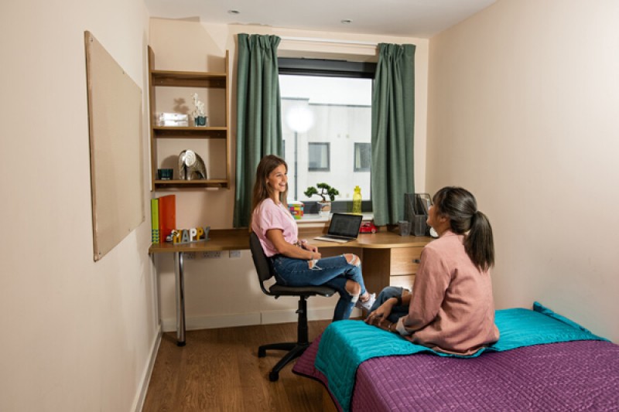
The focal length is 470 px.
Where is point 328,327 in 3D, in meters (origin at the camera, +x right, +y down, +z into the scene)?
(0.10, 0.65, 2.50)

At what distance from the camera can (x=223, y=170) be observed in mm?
3781

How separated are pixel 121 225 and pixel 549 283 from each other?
93.7 inches

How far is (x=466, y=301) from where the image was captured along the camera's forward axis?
2.12 m

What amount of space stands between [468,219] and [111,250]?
1.59 m

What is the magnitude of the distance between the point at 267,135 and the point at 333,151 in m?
0.75

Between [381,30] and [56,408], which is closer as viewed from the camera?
[56,408]

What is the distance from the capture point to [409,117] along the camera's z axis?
400cm

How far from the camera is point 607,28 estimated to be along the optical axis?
238 centimetres

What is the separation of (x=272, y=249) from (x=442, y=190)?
1256 mm

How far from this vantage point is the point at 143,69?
318 cm

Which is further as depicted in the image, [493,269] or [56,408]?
[493,269]

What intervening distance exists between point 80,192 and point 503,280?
8.82 feet

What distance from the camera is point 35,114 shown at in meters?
1.16

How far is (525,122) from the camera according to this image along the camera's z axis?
2.93 meters

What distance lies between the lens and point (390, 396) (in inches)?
70.9

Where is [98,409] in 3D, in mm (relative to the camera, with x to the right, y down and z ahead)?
(-771, 744, 1721)

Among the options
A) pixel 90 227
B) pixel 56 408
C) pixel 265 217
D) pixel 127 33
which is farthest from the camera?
pixel 265 217

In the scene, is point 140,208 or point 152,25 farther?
point 152,25

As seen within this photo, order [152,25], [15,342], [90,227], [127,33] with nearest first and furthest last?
[15,342]
[90,227]
[127,33]
[152,25]

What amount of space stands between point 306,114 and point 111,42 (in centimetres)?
216

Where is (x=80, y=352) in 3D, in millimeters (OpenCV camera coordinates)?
(-730, 465, 1497)

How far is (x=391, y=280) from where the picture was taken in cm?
358
